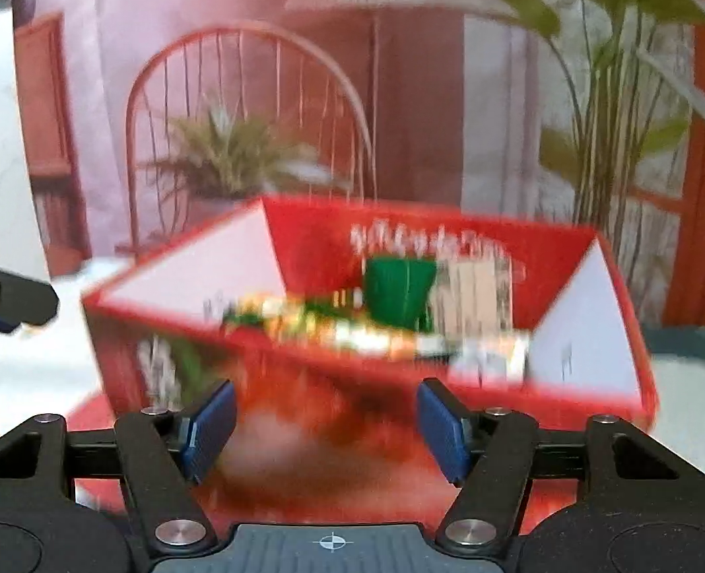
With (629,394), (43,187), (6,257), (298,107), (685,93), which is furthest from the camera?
(6,257)

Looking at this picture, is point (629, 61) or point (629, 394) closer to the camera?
point (629, 394)

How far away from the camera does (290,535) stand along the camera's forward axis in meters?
0.056

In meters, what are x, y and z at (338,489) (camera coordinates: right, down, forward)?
(-0.006, 0.104, 0.238)

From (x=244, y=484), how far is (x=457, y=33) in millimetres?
514

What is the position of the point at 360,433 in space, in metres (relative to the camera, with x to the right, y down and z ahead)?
(0.004, 0.066, 0.215)

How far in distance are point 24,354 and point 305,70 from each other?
1.562 ft

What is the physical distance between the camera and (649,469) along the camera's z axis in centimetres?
7.0

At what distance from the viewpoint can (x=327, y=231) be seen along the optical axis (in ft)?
1.434

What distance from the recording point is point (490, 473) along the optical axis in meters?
0.074

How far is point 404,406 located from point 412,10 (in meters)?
0.494

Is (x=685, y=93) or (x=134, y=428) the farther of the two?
(x=685, y=93)

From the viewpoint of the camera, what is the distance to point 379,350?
0.281 meters

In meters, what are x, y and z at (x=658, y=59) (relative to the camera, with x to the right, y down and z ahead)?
(0.356, -0.256, 0.444)

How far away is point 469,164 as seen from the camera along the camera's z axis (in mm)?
580

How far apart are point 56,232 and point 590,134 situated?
3.103 ft

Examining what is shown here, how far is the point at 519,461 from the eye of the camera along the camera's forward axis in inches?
3.06

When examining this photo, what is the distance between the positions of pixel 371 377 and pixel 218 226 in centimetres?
24.2

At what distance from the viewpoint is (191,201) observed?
0.725 m

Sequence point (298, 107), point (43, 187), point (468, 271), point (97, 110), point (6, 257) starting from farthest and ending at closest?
point (6, 257), point (43, 187), point (97, 110), point (298, 107), point (468, 271)

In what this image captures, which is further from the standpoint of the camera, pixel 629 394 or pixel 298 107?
pixel 298 107

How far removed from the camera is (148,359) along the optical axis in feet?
0.822

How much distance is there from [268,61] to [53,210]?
564 mm
